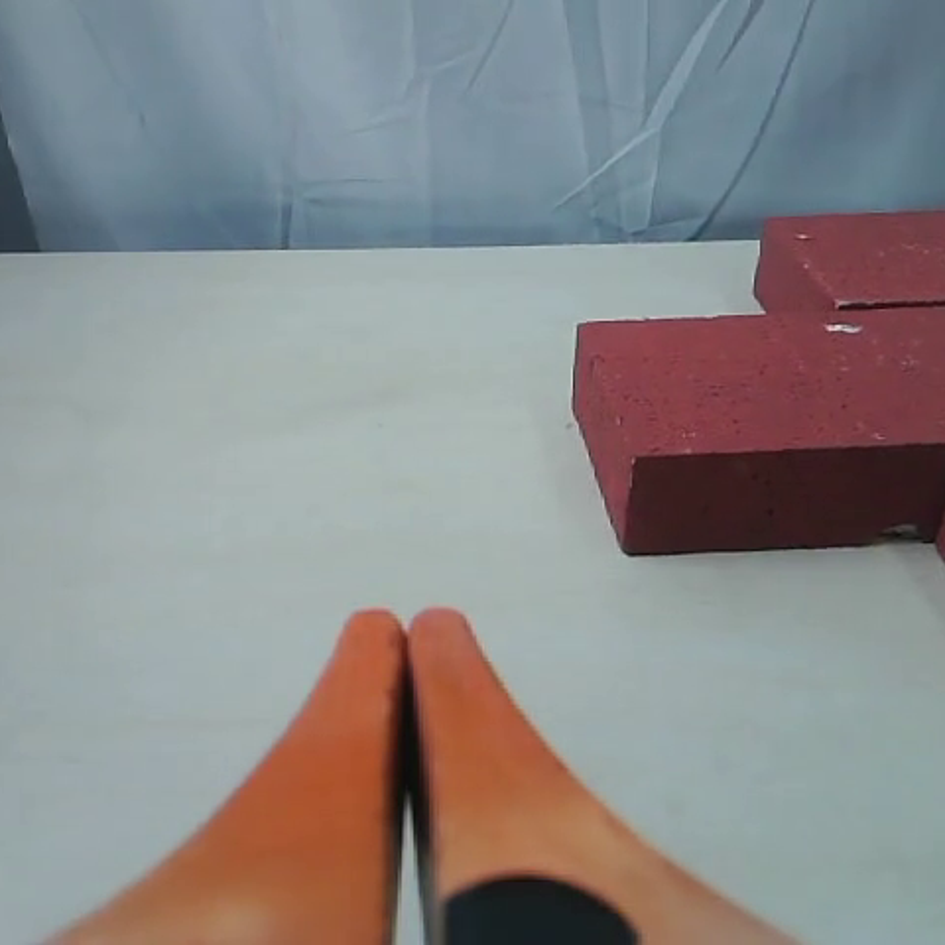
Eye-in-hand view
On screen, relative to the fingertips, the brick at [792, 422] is higher.
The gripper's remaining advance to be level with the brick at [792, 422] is 26.5 cm.
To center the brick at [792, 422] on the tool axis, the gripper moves 15.7 cm to the right and 6.3 cm down.
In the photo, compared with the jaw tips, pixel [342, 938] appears lower.
